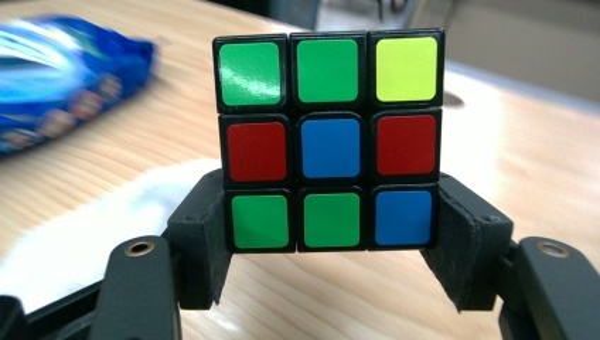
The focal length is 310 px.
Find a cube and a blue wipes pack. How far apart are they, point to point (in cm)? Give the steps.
Cube: at (251, 55), depth ≈ 7.6 cm
Blue wipes pack: at (75, 67), depth ≈ 24.6 cm
Gap in the image plane ≈ 17.7 cm
Depth gap = 24.6 − 7.6 = 17.0 cm
Straight-line distance = √(gap in the image plane² + depth gap²) = √(17.7² + 17.0²) = 24.5 cm
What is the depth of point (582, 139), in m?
0.316
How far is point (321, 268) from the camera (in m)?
0.169
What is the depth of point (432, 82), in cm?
7.5
